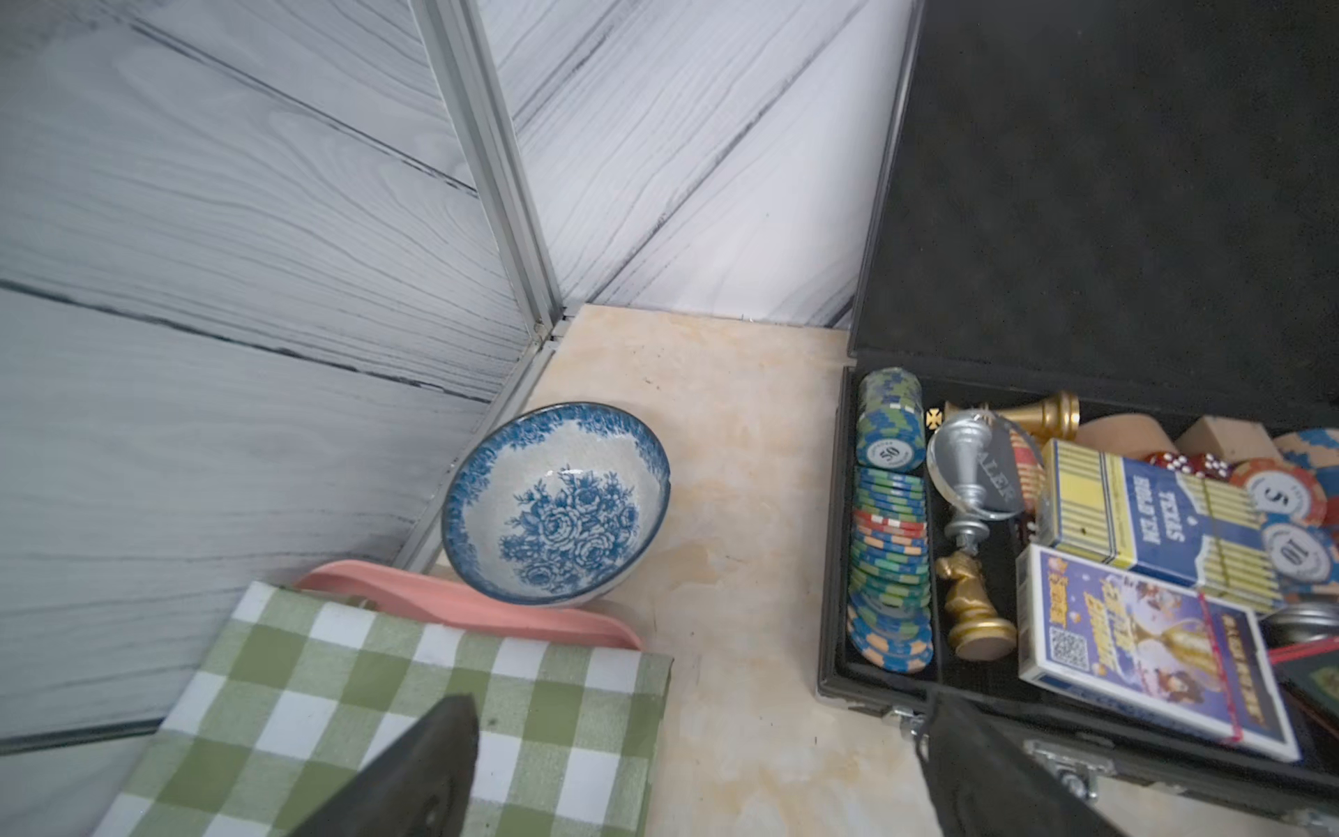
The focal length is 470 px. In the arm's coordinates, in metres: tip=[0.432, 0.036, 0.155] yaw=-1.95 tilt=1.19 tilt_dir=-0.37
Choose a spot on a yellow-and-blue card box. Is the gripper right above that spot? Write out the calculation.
Yellow-and-blue card box: pixel (1152, 517)
Where the gripper would land: (687, 786)
Error right in the picture ≈ 0.229 m
Error up in the picture ≈ 0.093 m
Picture right, in the arm's axes = (cos(yaw), sin(yaw)) = (cos(-1.95), sin(-1.95)) = (-0.370, -0.929)
Picture up, in the arm's axes = (-sin(yaw), cos(yaw)) = (0.929, -0.370)
Move = error right × picture right + error up × picture up = 0.229 × (-0.370, -0.929) + 0.093 × (0.929, -0.370) = (0.002, -0.247) m
Target = tip + move = (0.432, 0.036) + (0.002, -0.247) = (0.434, -0.211) m
Distance to move = √(0.002² + (-0.247)²) = 0.247 m
Lined up (within 0.02 m)? 0.247 ≥ 0.02, so no
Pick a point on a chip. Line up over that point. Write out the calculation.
Chip: pixel (890, 455)
Where the gripper would land: (687, 786)
Error right in the picture ≈ 0.123 m
Error up in the picture ≈ 0.146 m
Picture right, in the arm's axes = (cos(yaw), sin(yaw)) = (cos(-1.95), sin(-1.95)) = (-0.370, -0.929)
Picture up, in the arm's axes = (-sin(yaw), cos(yaw)) = (0.929, -0.370)
Move = error right × picture right + error up × picture up = 0.123 × (-0.370, -0.929) + 0.146 × (0.929, -0.370) = (0.090, -0.168) m
Target = tip + move = (0.432, 0.036) + (0.090, -0.168) = (0.522, -0.132) m
Distance to move = √(0.090² + (-0.168)²) = 0.191 m
Lined up to begin with (within 0.02 m)? 0.191 ≥ 0.02, so no
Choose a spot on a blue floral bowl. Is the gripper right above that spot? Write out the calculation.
Blue floral bowl: pixel (556, 507)
Where the gripper would land: (687, 786)
Error right in the picture ≈ -0.079 m
Error up in the picture ≈ 0.132 m
Picture right, in the arm's axes = (cos(yaw), sin(yaw)) = (cos(-1.95), sin(-1.95)) = (-0.370, -0.929)
Picture up, in the arm's axes = (-sin(yaw), cos(yaw)) = (0.929, -0.370)
Move = error right × picture right + error up × picture up = -0.079 × (-0.370, -0.929) + 0.132 × (0.929, -0.370) = (0.152, 0.025) m
Target = tip + move = (0.432, 0.036) + (0.152, 0.025) = (0.584, 0.061) m
Distance to move = √(0.152² + 0.025²) = 0.154 m
Lined up (within 0.02 m)? 0.154 ≥ 0.02, so no
